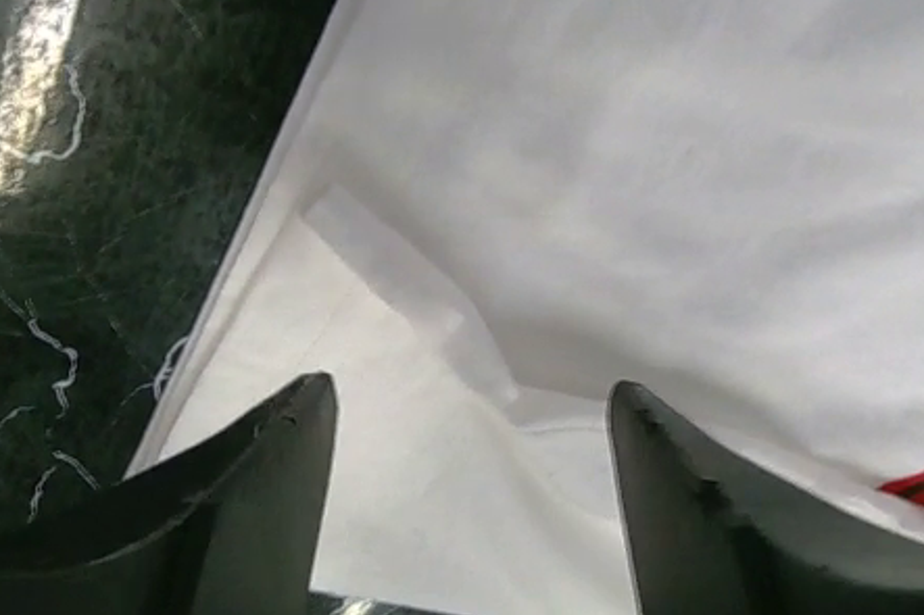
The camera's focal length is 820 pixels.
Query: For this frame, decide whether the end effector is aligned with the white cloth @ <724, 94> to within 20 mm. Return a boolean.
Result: False
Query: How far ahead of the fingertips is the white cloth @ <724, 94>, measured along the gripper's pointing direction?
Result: The white cloth @ <724, 94> lies ahead of the gripper tips, along the gripper axis, by 60 mm.
